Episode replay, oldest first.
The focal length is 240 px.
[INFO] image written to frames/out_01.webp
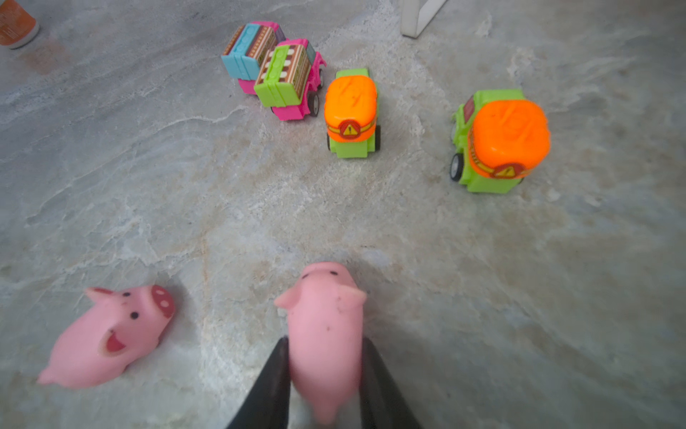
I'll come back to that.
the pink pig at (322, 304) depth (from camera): 9 centimetres
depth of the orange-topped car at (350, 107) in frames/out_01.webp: 11 centimetres
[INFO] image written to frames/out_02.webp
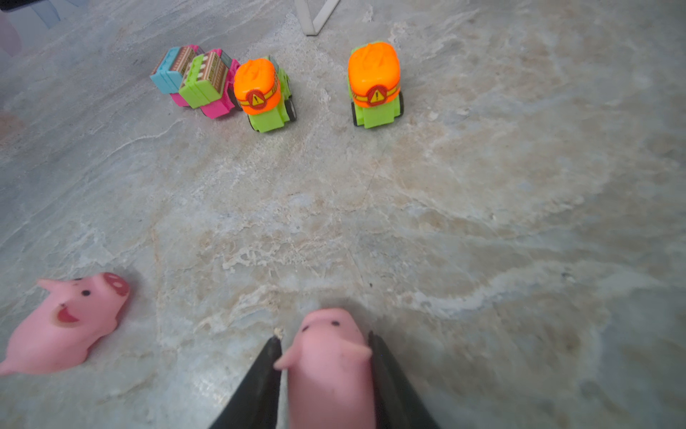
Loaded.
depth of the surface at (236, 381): 11 centimetres
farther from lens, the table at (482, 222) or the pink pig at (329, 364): The table
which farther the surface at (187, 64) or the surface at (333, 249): The surface at (187, 64)
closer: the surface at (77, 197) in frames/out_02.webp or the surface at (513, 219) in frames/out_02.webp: The surface at (513, 219) in frames/out_02.webp
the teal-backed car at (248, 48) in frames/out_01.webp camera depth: 15 centimetres
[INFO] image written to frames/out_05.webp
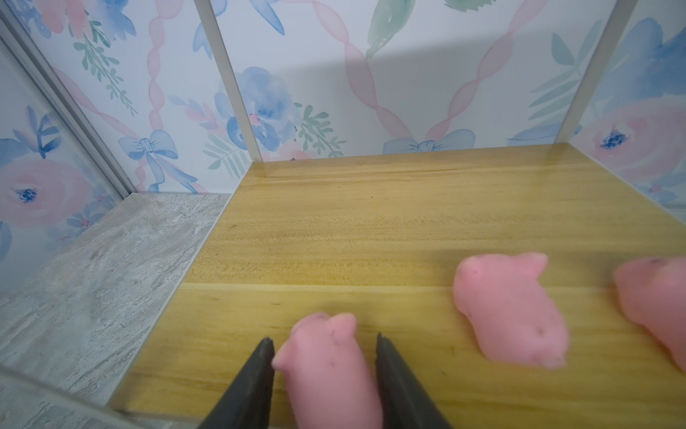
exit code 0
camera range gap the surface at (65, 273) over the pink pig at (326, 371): 32 centimetres
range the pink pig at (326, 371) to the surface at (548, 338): 7 centimetres
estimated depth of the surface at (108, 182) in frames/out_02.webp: 18 centimetres
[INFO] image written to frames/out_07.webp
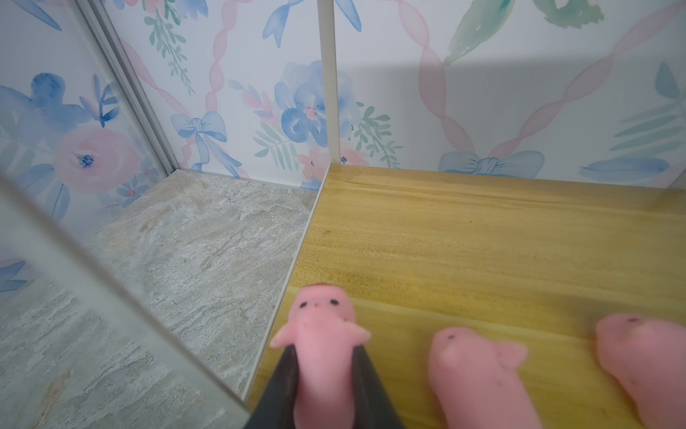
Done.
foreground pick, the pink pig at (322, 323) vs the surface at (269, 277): The pink pig at (322, 323)
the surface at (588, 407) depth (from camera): 10 centimetres
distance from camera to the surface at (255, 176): 56 centimetres
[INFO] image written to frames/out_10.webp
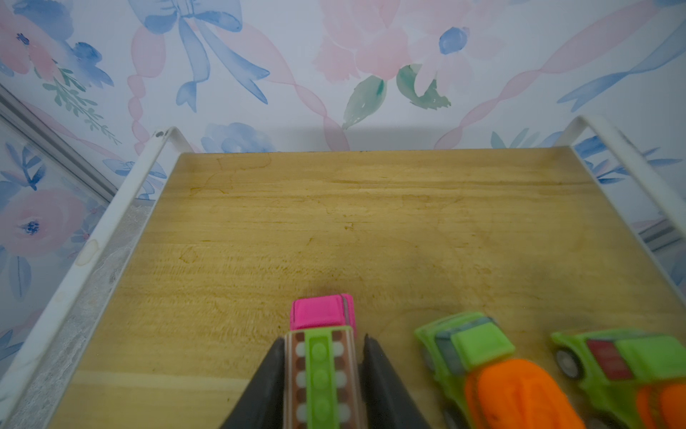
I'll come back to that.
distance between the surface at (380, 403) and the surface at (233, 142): 46 centimetres
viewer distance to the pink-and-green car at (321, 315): 9 centimetres
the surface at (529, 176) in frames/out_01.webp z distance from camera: 12 centimetres
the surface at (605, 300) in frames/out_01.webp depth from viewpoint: 10 centimetres
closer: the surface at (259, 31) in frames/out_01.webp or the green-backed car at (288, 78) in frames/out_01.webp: The green-backed car at (288, 78) in frames/out_01.webp
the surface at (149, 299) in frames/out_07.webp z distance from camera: 34 centimetres
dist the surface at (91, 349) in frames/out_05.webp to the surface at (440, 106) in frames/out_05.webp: 57 centimetres
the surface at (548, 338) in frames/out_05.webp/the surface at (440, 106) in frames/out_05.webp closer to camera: The surface at (548, 338) in frames/out_05.webp
